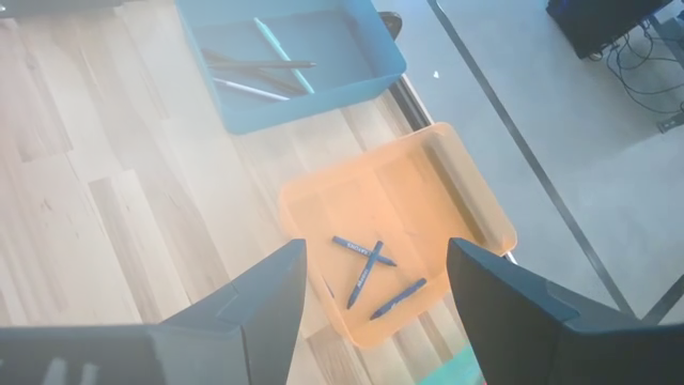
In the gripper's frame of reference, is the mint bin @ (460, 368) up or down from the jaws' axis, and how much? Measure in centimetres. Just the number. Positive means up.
-29.7

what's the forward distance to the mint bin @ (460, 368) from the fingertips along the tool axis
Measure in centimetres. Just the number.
22.6

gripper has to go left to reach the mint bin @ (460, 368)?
No.

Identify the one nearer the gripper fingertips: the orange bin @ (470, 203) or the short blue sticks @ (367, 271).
short blue sticks

